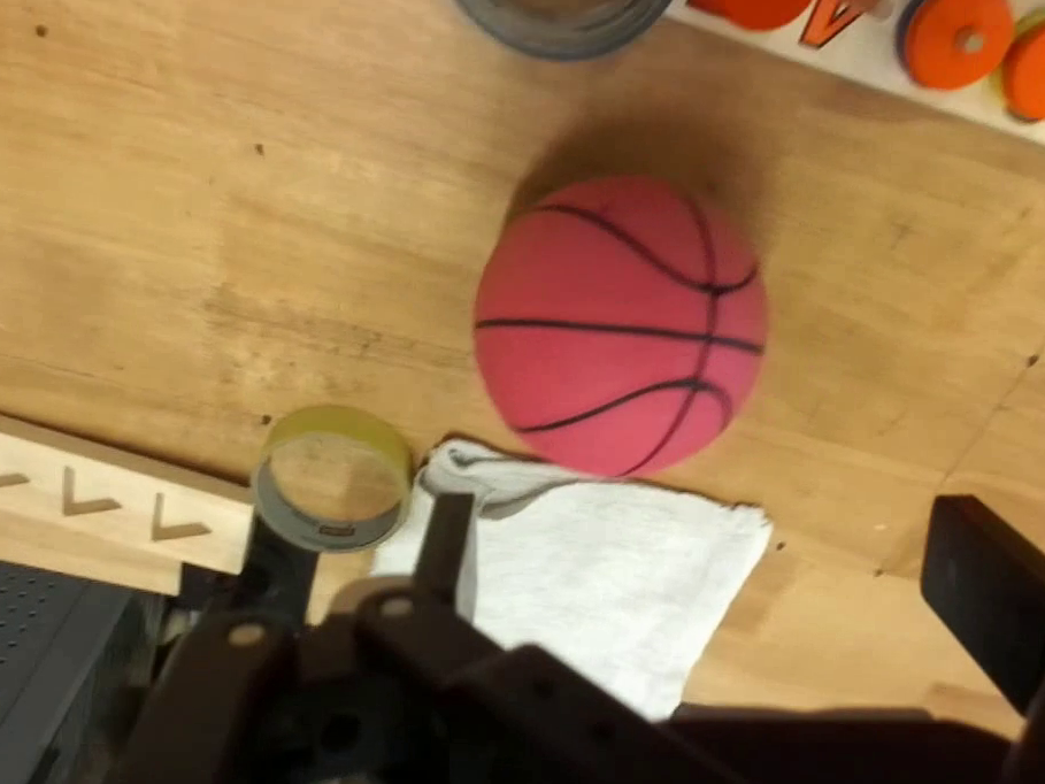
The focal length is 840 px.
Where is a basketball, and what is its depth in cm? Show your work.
Pixel: (620, 302)
Edge pixels: (620, 177), (620, 475)
Span in the image = 475 - 177 = 298 px
True span: about 10.9 cm
Distance from the camera = focal length * true span / span in the image = 840 * 10.9 / 298 = 30.7 cm
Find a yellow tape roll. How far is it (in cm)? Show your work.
Pixel: (319, 432)
Edge pixels: (252, 478), (410, 478)
Span in the image = 410 - 252 = 158 px
True span: about 8.5 cm
Distance from the camera = focal length * true span / span in the image = 840 * 8.5 / 158 = 45.2 cm
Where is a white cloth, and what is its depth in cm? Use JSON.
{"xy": [615, 559], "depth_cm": 48.7}
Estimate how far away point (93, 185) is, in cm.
37.7
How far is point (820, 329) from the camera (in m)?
0.412
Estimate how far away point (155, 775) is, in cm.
8.4
